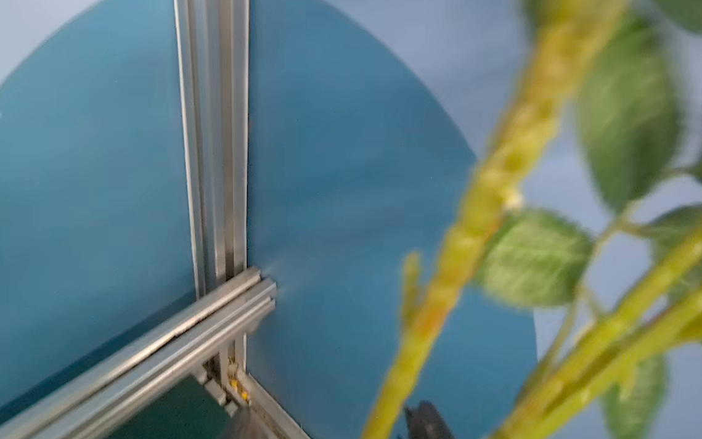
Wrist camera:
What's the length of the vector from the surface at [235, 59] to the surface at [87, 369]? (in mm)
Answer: ~239 mm
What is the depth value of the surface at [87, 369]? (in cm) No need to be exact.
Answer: ~30 cm
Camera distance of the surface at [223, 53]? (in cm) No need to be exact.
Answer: ~25 cm
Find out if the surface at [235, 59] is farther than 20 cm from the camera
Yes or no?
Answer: yes
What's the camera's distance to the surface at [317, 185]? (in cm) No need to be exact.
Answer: ~27 cm
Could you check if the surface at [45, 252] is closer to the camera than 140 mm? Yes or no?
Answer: no
